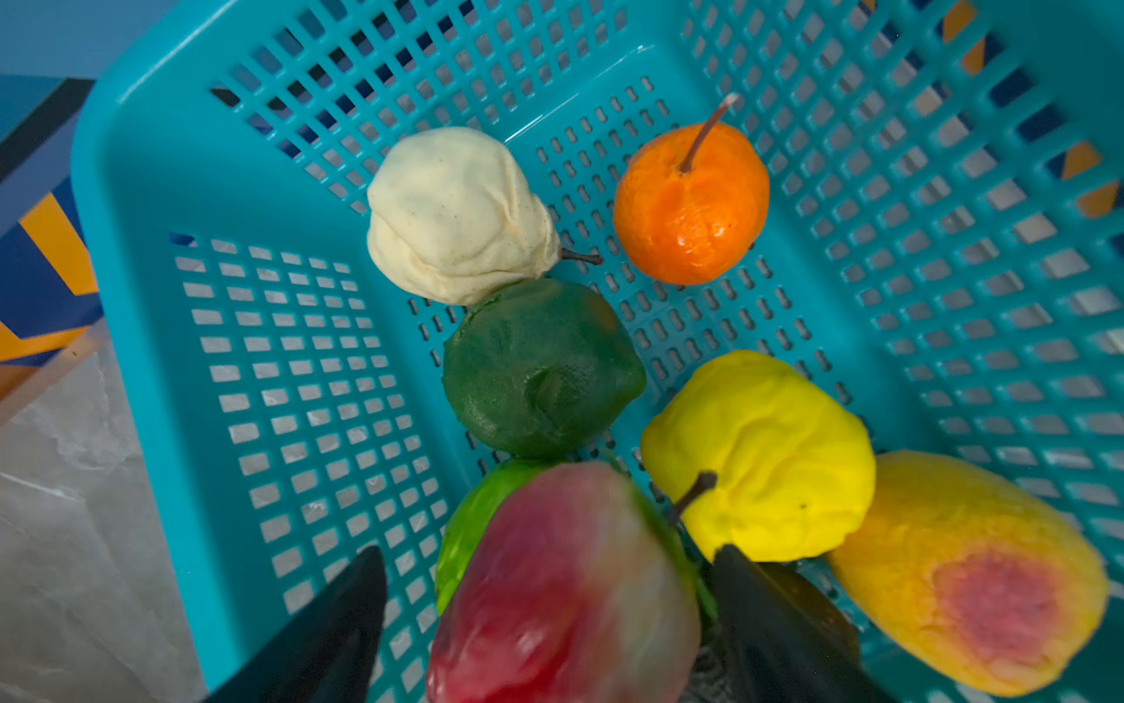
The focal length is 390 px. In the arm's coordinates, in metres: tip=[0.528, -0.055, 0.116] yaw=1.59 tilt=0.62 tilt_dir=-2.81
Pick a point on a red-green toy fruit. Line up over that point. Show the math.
Red-green toy fruit: at (565, 584)
Spot straight below the gripper: (553, 570)
Error right in the image ≈ 0.005 m
Error up in the image ≈ 0.004 m
Image right, in the arm's axes = (cos(yaw), sin(yaw)) = (cos(1.59), sin(1.59)) = (-0.019, 1.000)
Image up, in the arm's axes = (-sin(yaw), cos(yaw)) = (-1.000, -0.019)
Move = error right × image right + error up × image up = 0.005 × (-0.019, 1.000) + 0.004 × (-1.000, -0.019) = (-0.004, 0.005) m
Goal = tip + move = (0.528, -0.055) + (-0.004, 0.005) = (0.524, -0.050) m
Length of the move = √((-0.004)² + 0.005²) = 0.006 m
Already lined up (within 0.02 m)? 0.006 < 0.02, so yes
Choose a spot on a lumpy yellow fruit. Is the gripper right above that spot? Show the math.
Lumpy yellow fruit: at (759, 457)
Spot straight below the gripper: (553, 570)
Error right in the image ≈ 0.055 m
Error up in the image ≈ 0.023 m
Image right, in the arm's axes = (cos(yaw), sin(yaw)) = (cos(1.59), sin(1.59)) = (-0.019, 1.000)
Image up, in the arm's axes = (-sin(yaw), cos(yaw)) = (-1.000, -0.019)
Move = error right × image right + error up × image up = 0.055 × (-0.019, 1.000) + 0.023 × (-1.000, -0.019) = (-0.024, 0.055) m
Goal = tip + move = (0.528, -0.055) + (-0.024, 0.055) = (0.504, 0.000) m
Length of the move = √((-0.024)² + 0.055²) = 0.060 m
Lined up (within 0.02 m)? 0.060 ≥ 0.02, so no
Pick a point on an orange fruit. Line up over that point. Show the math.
Orange fruit: at (690, 207)
Spot straight below the gripper: (553, 570)
Error right in the image ≈ 0.041 m
Error up in the image ≈ 0.105 m
Image right, in the arm's axes = (cos(yaw), sin(yaw)) = (cos(1.59), sin(1.59)) = (-0.019, 1.000)
Image up, in the arm's axes = (-sin(yaw), cos(yaw)) = (-1.000, -0.019)
Move = error right × image right + error up × image up = 0.041 × (-0.019, 1.000) + 0.105 × (-1.000, -0.019) = (-0.106, 0.039) m
Goal = tip + move = (0.528, -0.055) + (-0.106, 0.039) = (0.422, -0.016) m
Length of the move = √((-0.106)² + 0.039²) = 0.113 m
Already lined up (within 0.02 m)? 0.113 ≥ 0.02, so no
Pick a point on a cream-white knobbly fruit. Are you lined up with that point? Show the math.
Cream-white knobbly fruit: at (456, 213)
Spot straight below the gripper: (553, 570)
Error right in the image ≈ -0.045 m
Error up in the image ≈ 0.103 m
Image right, in the arm's axes = (cos(yaw), sin(yaw)) = (cos(1.59), sin(1.59)) = (-0.019, 1.000)
Image up, in the arm's axes = (-sin(yaw), cos(yaw)) = (-1.000, -0.019)
Move = error right × image right + error up × image up = -0.045 × (-0.019, 1.000) + 0.103 × (-1.000, -0.019) = (-0.102, -0.047) m
Goal = tip + move = (0.528, -0.055) + (-0.102, -0.047) = (0.426, -0.102) m
Length of the move = √((-0.102)² + (-0.047)²) = 0.112 m
Lined up (within 0.02 m)? 0.112 ≥ 0.02, so no
